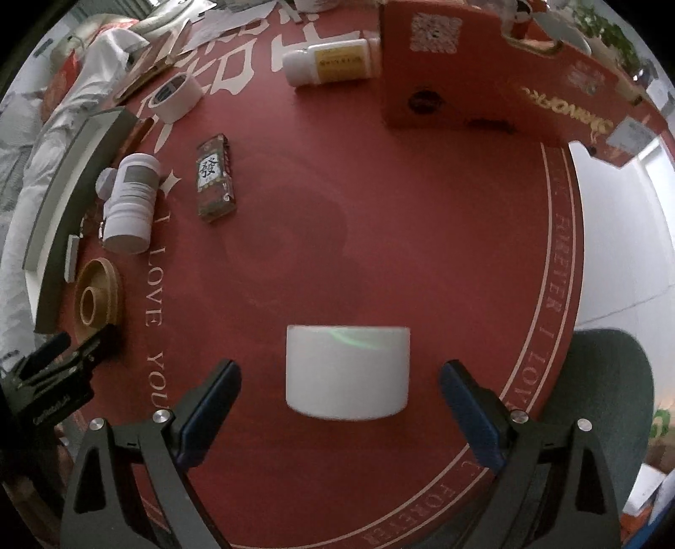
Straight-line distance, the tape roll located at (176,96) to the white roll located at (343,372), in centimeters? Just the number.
26.1

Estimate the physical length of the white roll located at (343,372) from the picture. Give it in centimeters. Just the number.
4.7

